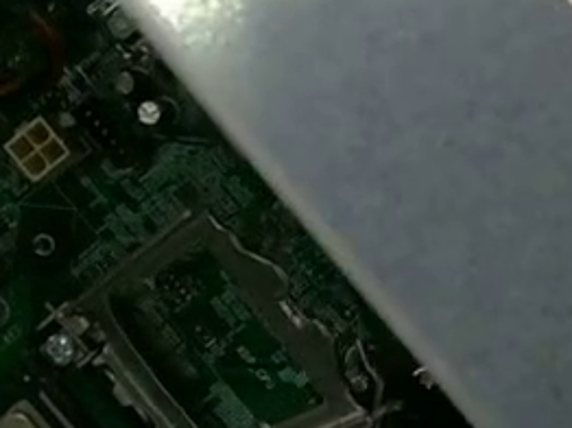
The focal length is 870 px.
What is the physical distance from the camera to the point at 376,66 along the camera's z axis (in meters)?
0.045

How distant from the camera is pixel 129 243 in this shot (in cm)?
19.2

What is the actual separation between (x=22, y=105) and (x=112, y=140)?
0.069ft

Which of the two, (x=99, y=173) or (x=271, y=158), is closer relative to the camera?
(x=271, y=158)

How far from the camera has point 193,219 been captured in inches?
7.51

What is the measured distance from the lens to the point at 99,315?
0.193m

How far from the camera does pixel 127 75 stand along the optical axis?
7.11 inches

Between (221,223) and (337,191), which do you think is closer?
(337,191)

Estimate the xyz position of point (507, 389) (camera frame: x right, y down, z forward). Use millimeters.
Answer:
(12, 9, 46)

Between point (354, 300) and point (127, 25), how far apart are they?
7.6cm

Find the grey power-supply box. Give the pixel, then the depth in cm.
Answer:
[570, 42], 4.4 cm

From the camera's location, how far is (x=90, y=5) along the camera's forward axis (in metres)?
0.188

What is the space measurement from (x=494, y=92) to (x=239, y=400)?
157mm

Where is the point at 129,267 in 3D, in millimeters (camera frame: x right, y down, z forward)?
(-33, 11, 192)

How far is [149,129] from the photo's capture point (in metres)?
0.188

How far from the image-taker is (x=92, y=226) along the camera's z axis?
0.192 meters

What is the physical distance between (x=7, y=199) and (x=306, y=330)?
7.0cm
